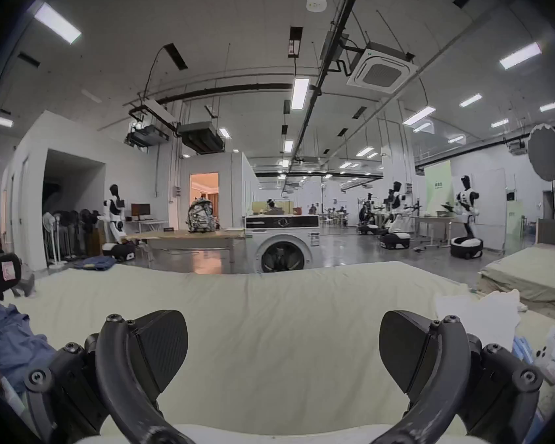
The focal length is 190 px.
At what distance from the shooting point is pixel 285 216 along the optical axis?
1.443 meters

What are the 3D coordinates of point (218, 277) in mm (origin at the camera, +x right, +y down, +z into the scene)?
(-287, 267, 855)

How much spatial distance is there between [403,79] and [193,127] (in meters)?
5.288

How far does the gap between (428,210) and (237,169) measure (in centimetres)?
620.9

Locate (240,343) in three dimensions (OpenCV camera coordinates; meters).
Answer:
(-0.089, 0.282, 0.369)

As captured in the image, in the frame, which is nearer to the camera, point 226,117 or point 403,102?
point 403,102

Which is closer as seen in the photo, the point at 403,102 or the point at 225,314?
the point at 225,314

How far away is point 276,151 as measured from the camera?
8.026 m

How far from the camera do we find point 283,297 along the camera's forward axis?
2.041ft

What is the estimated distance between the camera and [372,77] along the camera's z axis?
236.1 cm

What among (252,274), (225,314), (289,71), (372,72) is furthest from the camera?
(289,71)

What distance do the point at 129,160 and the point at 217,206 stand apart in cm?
342.1

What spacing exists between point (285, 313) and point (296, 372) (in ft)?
0.762

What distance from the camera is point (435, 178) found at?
3.699 m

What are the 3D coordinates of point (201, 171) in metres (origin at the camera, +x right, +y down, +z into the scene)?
(-2.733, -1.836, 6.247)

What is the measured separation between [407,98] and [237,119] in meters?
7.086

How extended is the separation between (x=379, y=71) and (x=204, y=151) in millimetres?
5817

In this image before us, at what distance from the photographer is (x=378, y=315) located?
43.3 cm

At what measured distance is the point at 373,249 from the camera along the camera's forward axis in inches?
157.76

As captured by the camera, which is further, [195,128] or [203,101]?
[203,101]

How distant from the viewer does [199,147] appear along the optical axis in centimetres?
556.3

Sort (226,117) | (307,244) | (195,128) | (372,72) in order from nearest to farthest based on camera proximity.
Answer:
1. (307,244)
2. (372,72)
3. (195,128)
4. (226,117)

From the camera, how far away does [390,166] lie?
5749mm
